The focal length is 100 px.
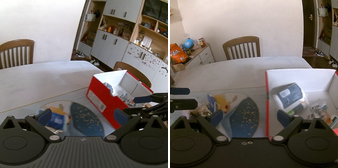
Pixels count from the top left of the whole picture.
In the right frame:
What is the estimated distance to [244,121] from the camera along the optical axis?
0.29 meters

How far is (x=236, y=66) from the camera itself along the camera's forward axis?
572 mm

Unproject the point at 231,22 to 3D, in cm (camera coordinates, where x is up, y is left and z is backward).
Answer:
(75.6, 26.9, -99.3)

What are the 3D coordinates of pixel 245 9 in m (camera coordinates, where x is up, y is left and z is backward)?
(0.880, 0.091, -0.882)

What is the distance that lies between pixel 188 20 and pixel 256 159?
156.6cm

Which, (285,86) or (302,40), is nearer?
(285,86)

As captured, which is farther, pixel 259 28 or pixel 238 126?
pixel 259 28

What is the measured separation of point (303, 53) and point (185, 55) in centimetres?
258.2

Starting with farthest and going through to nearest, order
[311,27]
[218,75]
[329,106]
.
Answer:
[311,27], [218,75], [329,106]

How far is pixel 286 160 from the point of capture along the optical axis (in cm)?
3.5

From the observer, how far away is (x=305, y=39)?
2.40 m

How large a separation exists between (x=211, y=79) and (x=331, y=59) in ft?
8.71

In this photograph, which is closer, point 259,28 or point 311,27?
point 259,28

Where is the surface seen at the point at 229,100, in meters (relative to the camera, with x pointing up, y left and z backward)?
(-0.065, 0.095, -0.371)

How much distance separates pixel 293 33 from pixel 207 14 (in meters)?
1.12

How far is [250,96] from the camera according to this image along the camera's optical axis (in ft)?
1.22

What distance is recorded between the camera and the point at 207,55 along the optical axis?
114.9 centimetres

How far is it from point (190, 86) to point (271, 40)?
41.48 inches

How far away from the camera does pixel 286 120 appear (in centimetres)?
10.4

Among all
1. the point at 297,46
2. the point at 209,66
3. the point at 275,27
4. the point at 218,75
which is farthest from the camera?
the point at 297,46

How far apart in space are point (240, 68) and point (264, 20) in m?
0.82

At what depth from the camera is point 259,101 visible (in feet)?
1.14

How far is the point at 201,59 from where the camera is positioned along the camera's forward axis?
1003 millimetres
